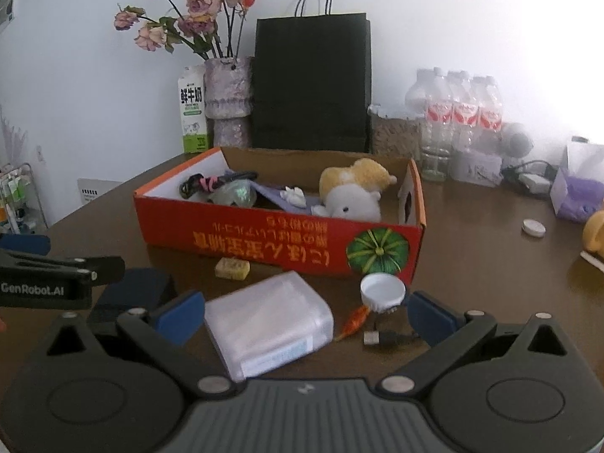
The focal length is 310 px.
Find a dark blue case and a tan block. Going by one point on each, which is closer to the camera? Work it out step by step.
Dark blue case: pixel (134, 293), depth ≈ 24.9 cm
Tan block: pixel (232, 268), depth ≈ 31.5 cm
Compare the depths: 24.9 < 31.5
Closer: dark blue case
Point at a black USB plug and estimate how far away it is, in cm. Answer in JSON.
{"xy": [384, 337], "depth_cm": 23.4}
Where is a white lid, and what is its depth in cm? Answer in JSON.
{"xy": [534, 229], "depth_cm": 38.7}
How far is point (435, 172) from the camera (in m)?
0.58
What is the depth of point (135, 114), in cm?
91.4
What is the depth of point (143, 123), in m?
0.92
